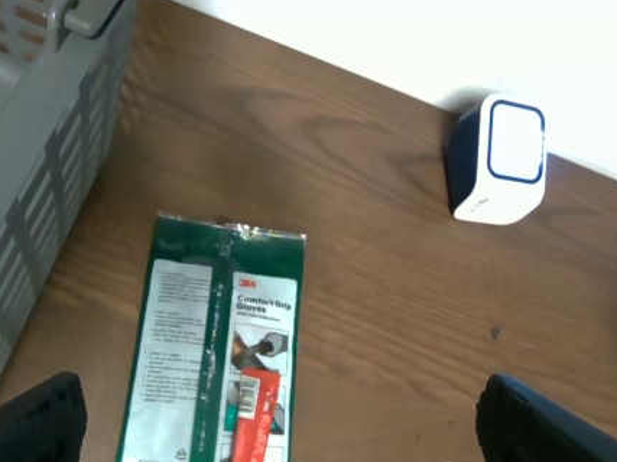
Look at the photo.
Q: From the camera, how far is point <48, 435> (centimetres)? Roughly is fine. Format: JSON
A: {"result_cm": 8}
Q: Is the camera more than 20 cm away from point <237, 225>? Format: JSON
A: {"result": true}
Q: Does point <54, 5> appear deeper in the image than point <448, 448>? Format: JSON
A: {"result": false}
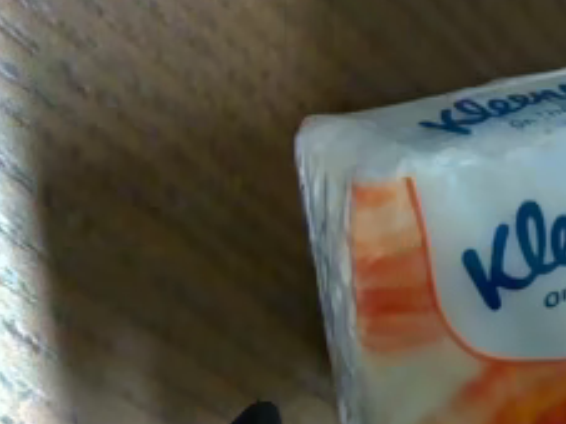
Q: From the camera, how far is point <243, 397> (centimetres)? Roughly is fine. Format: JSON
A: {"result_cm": 11}
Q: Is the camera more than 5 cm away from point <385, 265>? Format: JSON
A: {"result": true}
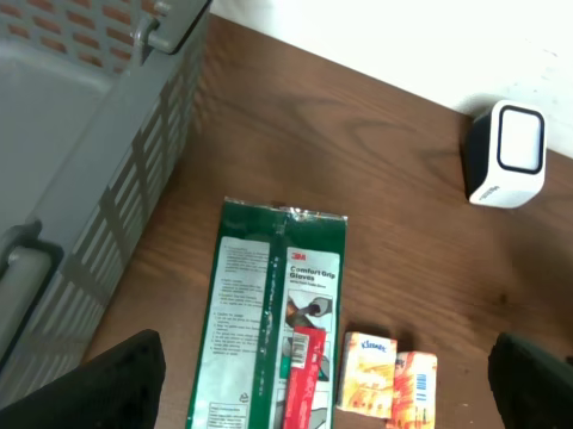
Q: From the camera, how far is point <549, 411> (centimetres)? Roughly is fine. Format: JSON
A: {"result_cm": 7}
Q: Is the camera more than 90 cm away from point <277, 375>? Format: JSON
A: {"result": false}
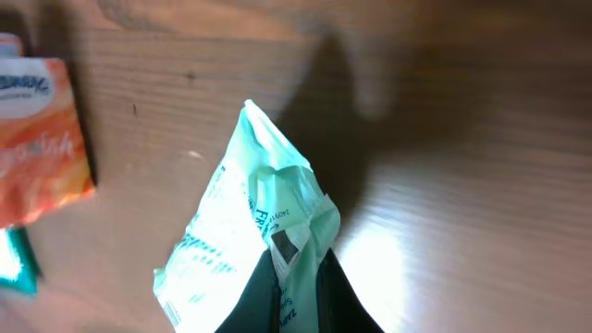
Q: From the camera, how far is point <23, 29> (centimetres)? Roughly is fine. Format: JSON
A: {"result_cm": 15}
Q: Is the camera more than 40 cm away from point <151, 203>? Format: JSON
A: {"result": false}
